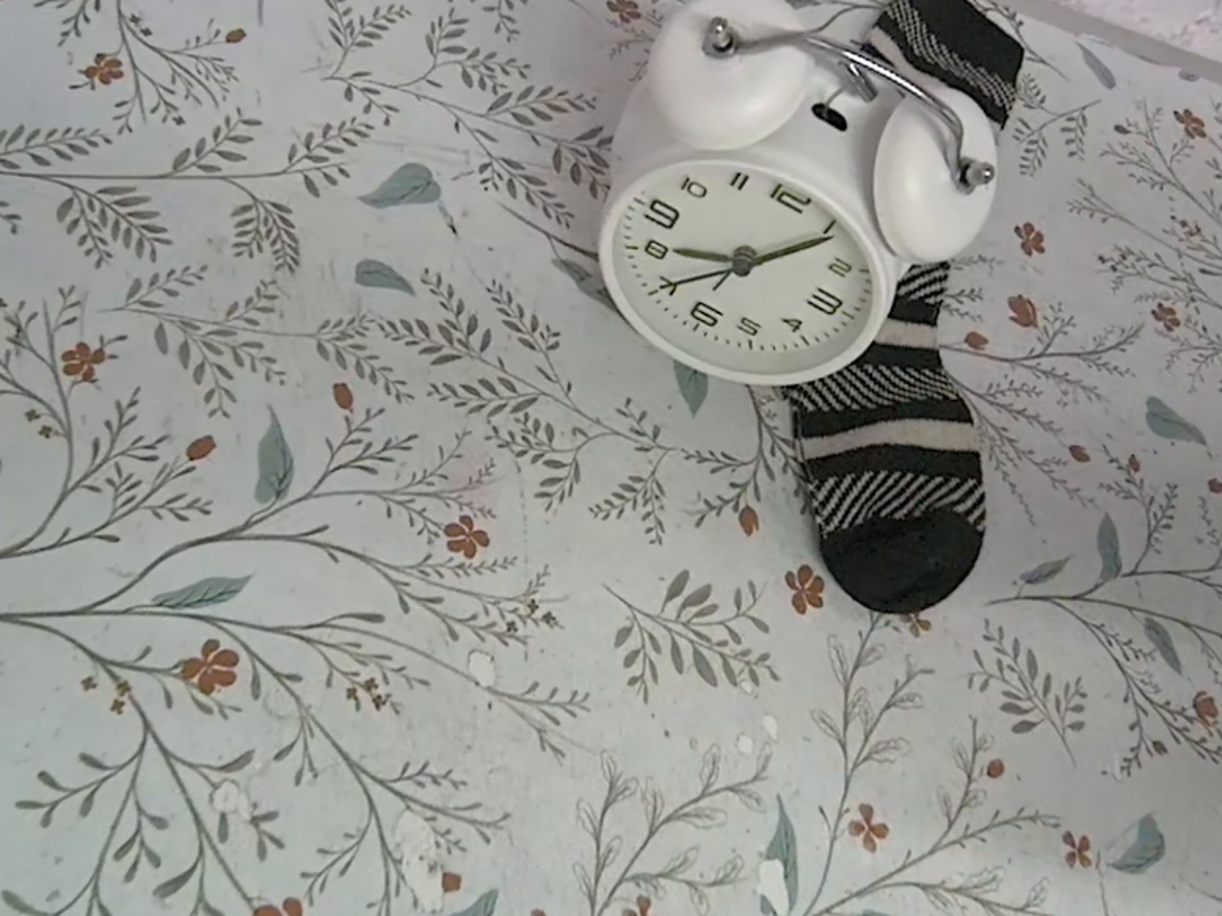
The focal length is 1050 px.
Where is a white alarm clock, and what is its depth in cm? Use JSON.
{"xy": [800, 168], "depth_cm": 31.1}
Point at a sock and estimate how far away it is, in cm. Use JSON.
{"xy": [883, 422], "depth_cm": 41.3}
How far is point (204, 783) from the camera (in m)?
0.309
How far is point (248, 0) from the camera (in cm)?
41.8
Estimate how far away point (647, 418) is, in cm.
39.5
